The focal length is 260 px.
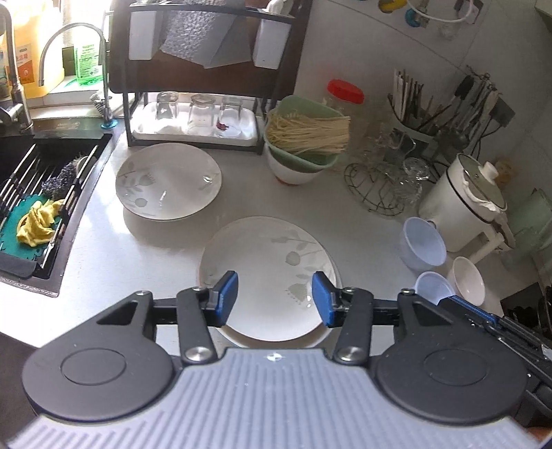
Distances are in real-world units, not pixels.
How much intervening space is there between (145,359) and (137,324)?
0.063ft

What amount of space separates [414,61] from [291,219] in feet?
1.799

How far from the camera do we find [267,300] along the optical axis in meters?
0.347

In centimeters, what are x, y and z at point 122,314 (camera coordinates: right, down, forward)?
(-5.5, 3.5, 7.7)

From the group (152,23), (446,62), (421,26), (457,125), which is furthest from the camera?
(457,125)

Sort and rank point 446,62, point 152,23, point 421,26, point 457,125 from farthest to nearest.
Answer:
point 457,125 → point 446,62 → point 421,26 → point 152,23

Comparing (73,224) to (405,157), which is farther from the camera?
(405,157)

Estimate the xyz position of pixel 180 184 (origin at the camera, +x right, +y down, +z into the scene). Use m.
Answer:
(-0.170, -0.059, 0.441)

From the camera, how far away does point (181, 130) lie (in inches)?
20.24

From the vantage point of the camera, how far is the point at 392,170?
0.540m

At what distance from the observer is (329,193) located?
1.742 feet

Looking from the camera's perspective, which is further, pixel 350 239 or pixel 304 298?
pixel 350 239

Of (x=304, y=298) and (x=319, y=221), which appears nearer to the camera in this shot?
(x=304, y=298)

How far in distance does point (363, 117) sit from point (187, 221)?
433mm

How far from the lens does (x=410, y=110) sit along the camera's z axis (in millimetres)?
562

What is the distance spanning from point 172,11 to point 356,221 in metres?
0.512

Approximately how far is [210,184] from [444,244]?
0.488 m

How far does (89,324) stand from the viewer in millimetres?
61

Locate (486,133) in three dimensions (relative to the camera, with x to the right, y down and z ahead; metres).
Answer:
(0.816, -0.327, 0.713)

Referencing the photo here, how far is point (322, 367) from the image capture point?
5.5 centimetres

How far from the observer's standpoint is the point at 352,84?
1.890ft

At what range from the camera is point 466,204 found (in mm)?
436

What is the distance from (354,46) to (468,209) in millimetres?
454
